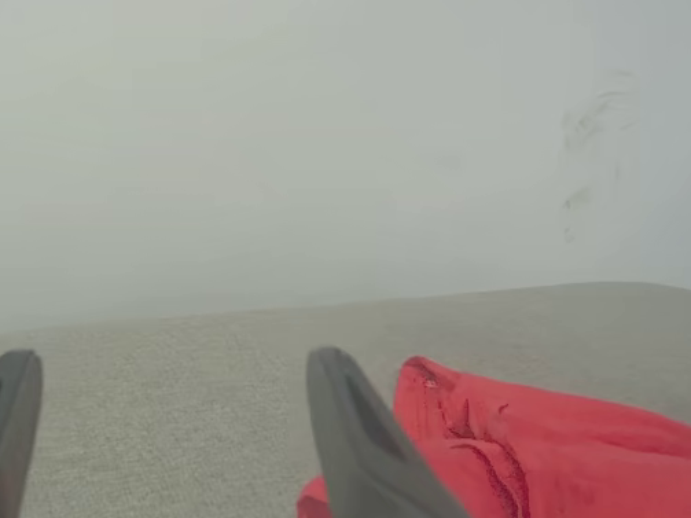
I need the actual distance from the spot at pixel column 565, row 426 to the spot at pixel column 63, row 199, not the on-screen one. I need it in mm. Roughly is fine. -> Straight line: 435 mm.
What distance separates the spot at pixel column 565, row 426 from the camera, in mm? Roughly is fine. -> Around 374 mm.
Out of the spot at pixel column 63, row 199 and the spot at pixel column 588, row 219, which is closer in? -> It looks like the spot at pixel column 63, row 199 is nearer.
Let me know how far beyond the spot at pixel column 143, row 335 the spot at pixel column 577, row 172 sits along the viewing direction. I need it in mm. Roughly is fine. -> Estimated 455 mm.
